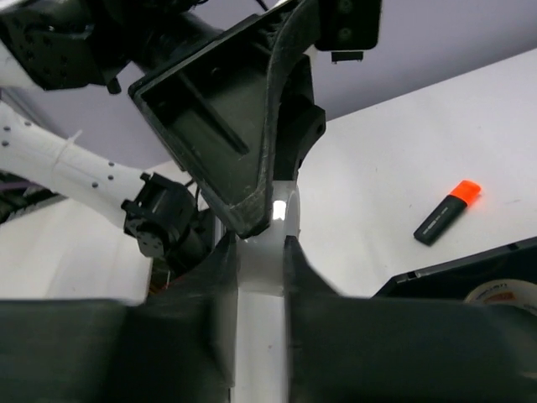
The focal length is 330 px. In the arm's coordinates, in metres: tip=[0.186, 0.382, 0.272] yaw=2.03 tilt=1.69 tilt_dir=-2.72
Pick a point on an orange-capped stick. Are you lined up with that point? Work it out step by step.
Orange-capped stick: pixel (447, 211)
Going straight down, the gripper lands at: (263, 241)
Error right in the image ≈ 0.152 m
Error up in the image ≈ 0.190 m
Image right, in the arm's axes = (cos(yaw), sin(yaw)) = (cos(2.03), sin(2.03)) = (-0.443, 0.896)
Image up, in the arm's axes = (-sin(yaw), cos(yaw)) = (-0.896, -0.443)
Move = error right * image right + error up * image up = 0.152 * (-0.443, 0.896) + 0.190 * (-0.896, -0.443) = (-0.238, 0.052) m
New position = tip + move = (0.186, 0.382) + (-0.238, 0.052) = (-0.052, 0.434) m
Length of the move = sqrt((-0.238)^2 + 0.052^2) = 0.244 m
Lined up (within 0.02 m)? 0.244 >= 0.02, so no
